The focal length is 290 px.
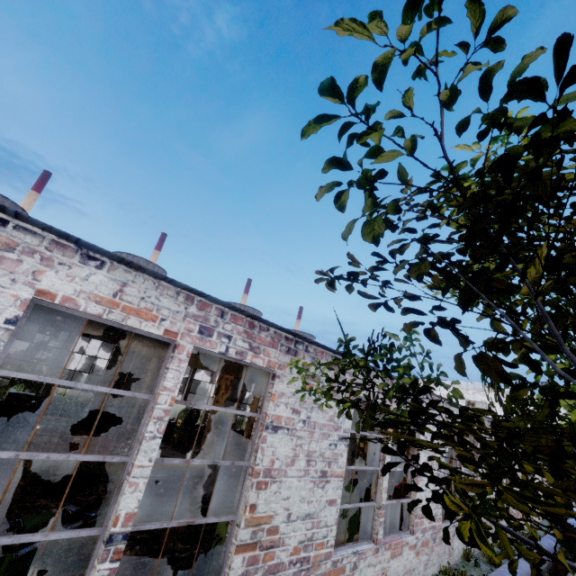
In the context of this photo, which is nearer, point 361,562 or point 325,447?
point 325,447

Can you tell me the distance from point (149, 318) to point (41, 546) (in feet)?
11.7

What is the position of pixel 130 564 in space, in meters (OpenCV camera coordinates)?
(-3.15, 5.54, 5.77)

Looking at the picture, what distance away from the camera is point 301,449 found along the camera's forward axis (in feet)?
18.2

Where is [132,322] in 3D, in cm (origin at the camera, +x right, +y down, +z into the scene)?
(-205, 46, 380)

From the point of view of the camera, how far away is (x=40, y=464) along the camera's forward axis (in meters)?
9.14

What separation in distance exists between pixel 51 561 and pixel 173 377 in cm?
331

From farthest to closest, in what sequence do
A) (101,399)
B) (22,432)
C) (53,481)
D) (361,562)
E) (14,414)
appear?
(101,399)
(22,432)
(14,414)
(53,481)
(361,562)

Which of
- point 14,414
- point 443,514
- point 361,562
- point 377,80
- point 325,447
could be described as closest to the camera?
point 377,80

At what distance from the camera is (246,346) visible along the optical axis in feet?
16.2

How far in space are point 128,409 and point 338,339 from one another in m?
14.4

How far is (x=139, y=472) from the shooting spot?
12.1 ft

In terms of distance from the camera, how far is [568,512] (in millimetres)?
824

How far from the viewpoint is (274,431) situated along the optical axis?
516cm

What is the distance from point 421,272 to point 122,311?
11.7 feet

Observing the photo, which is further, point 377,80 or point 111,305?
point 111,305

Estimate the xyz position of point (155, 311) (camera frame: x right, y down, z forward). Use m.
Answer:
(-1.84, 0.33, 4.00)

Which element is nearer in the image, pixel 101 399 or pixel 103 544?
pixel 103 544

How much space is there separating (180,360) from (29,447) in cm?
1083

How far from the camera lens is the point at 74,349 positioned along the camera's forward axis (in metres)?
21.9

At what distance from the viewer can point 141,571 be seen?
5668 millimetres

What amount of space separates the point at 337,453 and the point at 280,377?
94.8 inches

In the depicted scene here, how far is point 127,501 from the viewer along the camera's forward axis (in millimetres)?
3555
